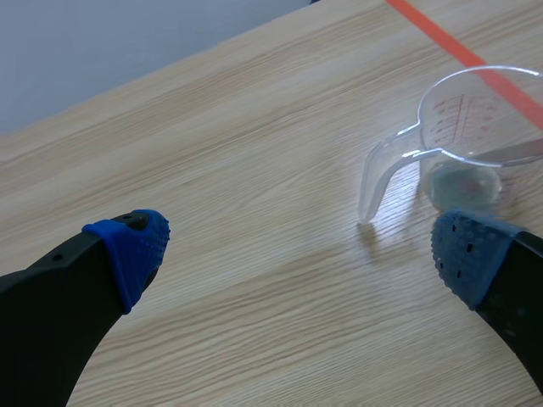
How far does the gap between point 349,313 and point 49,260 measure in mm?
233

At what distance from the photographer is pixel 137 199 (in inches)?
15.49

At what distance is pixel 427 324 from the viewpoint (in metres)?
0.248

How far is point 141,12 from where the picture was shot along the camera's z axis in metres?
0.746

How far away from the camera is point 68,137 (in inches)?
19.71

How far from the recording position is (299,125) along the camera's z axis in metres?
0.389

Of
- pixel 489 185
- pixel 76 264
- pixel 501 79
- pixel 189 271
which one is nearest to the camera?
pixel 76 264

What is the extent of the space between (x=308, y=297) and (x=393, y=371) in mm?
84

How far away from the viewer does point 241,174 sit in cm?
37.4

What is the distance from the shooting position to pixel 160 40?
2.653 ft

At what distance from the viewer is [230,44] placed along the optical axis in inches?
20.37

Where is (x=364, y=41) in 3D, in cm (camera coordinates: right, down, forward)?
(11.9, -22.3, 43.8)

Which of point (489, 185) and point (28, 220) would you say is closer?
point (489, 185)

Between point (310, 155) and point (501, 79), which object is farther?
point (310, 155)

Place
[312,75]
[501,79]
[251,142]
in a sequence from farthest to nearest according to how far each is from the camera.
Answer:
1. [312,75]
2. [251,142]
3. [501,79]

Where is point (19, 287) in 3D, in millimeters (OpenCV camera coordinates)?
(-49, 15, 63)

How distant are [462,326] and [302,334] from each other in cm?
11.9

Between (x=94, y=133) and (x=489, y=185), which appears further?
(x=94, y=133)

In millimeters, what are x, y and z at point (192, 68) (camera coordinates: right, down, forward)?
(-127, -219, 511)

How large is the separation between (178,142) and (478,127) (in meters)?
0.332

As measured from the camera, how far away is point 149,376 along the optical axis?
27.9 centimetres

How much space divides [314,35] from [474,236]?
0.467 m

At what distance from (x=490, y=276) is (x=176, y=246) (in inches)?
12.01
